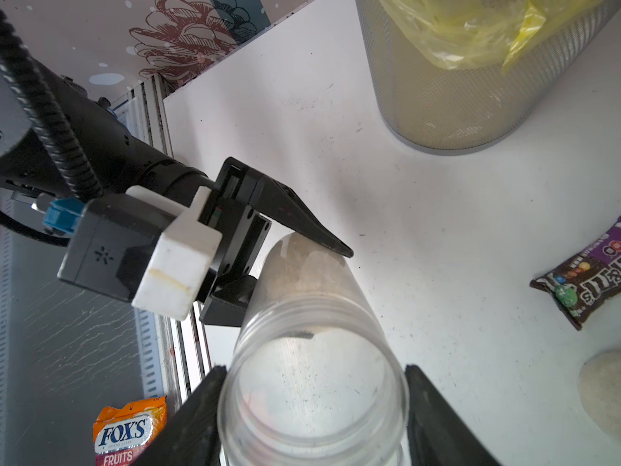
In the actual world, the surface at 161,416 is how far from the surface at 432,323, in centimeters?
41.5
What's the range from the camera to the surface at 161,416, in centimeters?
40.1
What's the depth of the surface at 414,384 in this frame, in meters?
0.083
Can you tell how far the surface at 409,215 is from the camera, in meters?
0.362
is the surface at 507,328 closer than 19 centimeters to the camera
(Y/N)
N.
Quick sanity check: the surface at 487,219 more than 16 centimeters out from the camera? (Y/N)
Y.
